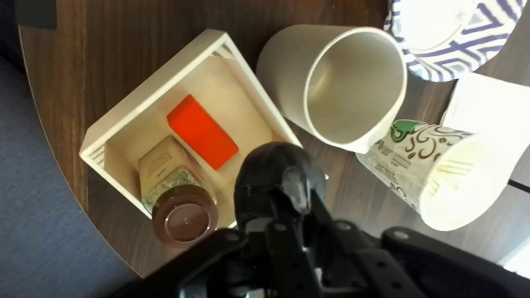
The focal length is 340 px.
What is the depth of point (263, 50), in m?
0.29
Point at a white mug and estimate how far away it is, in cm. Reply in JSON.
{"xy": [333, 73], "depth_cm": 30.6}
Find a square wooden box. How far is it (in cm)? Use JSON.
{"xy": [208, 73], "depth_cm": 29.4}
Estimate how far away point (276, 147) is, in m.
0.17
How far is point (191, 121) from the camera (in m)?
0.28
